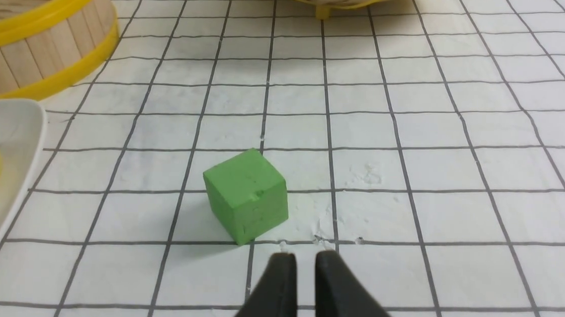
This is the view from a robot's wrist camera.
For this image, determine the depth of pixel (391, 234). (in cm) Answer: 26.1 centimetres
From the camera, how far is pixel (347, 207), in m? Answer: 0.277 metres
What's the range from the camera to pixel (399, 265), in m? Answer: 0.246 metres
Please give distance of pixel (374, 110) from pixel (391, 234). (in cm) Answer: 11.8 centimetres
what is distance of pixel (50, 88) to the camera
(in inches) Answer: 14.6 inches
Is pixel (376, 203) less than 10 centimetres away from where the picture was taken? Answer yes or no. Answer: no
